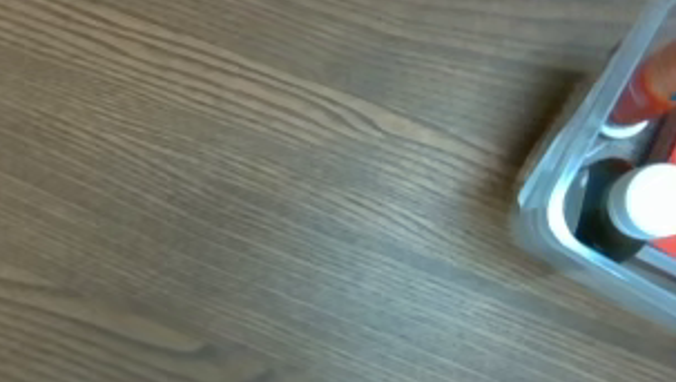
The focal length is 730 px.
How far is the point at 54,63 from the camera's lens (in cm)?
41.7

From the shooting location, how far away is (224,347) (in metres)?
0.40

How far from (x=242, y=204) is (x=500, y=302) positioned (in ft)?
0.51

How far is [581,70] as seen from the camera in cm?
43.8

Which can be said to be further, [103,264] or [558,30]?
[558,30]

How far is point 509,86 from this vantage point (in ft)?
1.42

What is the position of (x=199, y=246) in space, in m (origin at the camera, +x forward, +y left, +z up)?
(0.409, 0.080, -0.032)

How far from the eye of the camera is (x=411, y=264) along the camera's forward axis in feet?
1.37

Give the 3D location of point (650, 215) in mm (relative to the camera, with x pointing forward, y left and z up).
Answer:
(309, -124, -11)

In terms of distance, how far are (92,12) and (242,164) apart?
0.13m

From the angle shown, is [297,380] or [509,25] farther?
[509,25]

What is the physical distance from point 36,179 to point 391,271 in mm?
212

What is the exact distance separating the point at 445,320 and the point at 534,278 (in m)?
0.06

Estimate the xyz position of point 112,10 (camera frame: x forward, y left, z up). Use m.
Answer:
(0.423, 0.132, 0.105)

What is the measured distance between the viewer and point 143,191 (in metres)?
0.41

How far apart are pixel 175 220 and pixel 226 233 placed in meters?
0.03

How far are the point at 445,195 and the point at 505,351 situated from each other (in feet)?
0.31

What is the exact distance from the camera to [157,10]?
0.42m

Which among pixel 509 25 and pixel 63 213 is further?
pixel 509 25

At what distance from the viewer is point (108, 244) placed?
405mm

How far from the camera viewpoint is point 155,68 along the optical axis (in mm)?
421
